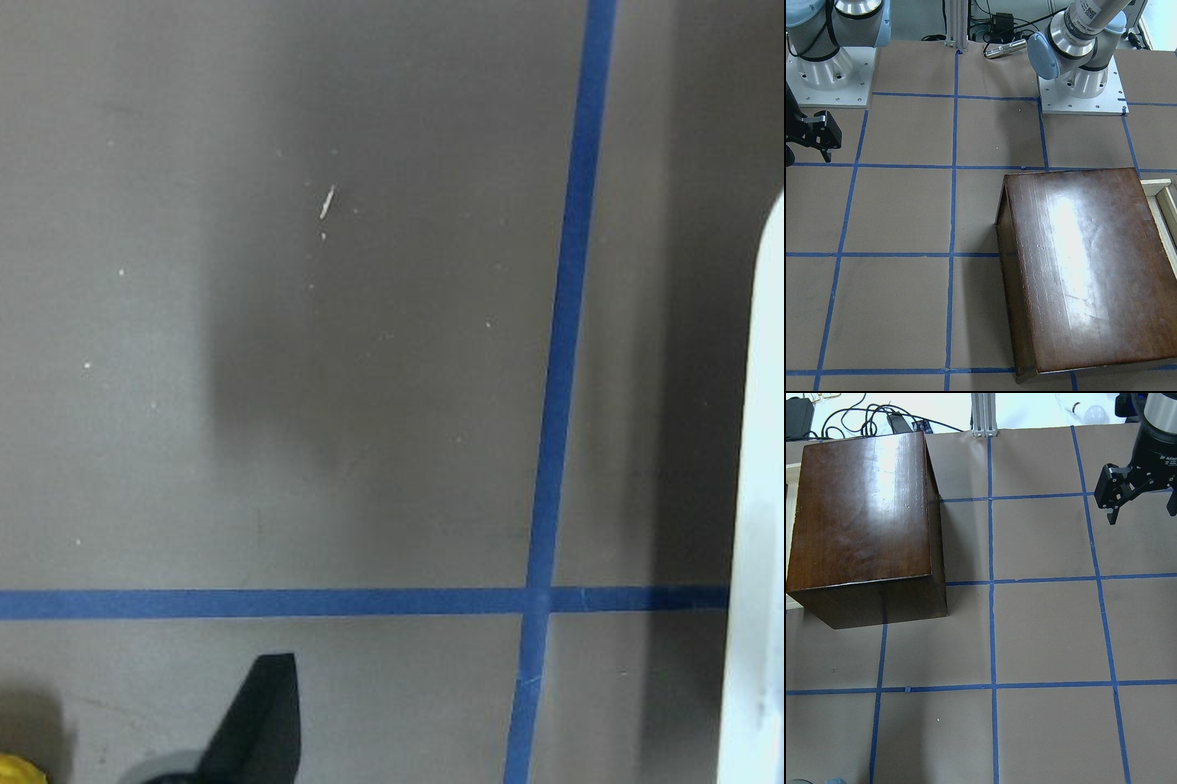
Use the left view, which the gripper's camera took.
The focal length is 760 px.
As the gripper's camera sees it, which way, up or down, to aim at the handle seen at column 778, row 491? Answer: Up
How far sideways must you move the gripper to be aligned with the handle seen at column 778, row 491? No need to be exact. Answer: 0.04 m right
